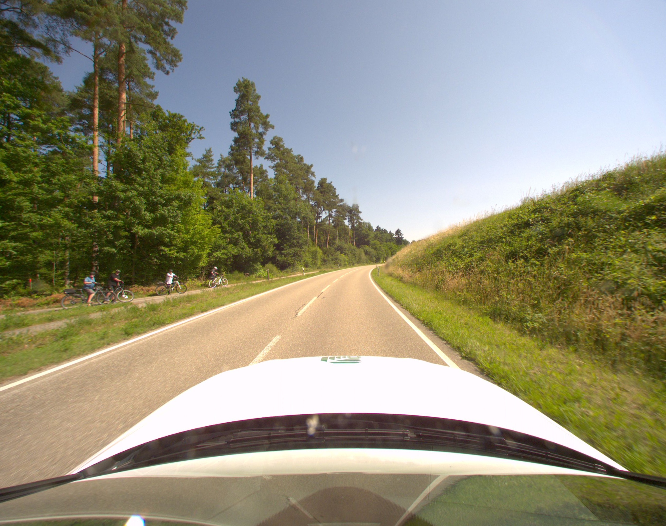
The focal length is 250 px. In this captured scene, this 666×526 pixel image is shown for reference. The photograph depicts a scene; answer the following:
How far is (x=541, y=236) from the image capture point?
9081 mm

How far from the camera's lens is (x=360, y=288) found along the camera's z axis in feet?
47.4

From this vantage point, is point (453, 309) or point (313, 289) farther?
point (313, 289)

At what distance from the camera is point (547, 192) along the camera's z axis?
491 inches

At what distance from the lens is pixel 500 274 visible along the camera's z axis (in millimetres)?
8154

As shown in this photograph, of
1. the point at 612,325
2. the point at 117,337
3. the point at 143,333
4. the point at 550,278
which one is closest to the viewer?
the point at 612,325

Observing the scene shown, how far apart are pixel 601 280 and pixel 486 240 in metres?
7.63

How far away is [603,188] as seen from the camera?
914cm

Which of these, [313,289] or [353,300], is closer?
[353,300]

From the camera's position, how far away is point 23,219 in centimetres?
1260

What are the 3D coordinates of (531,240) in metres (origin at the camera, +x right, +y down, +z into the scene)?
(7.08, -0.75, 9.10)

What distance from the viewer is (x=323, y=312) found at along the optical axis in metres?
7.54

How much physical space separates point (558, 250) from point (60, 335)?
523 inches

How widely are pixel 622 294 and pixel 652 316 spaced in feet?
2.67

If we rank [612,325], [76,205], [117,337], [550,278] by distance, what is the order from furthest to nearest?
[76,205] → [550,278] → [117,337] → [612,325]

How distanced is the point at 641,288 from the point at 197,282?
79.7 feet

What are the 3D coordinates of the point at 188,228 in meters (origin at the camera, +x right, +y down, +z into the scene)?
(-14.09, -3.05, 23.62)

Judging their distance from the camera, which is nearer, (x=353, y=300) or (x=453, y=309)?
(x=453, y=309)

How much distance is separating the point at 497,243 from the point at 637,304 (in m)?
6.85

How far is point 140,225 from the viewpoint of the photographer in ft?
61.7

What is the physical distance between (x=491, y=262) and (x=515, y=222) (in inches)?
143

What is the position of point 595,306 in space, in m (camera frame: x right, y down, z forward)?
(4.82, 0.82, 4.66)

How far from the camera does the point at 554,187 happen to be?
42.4 feet
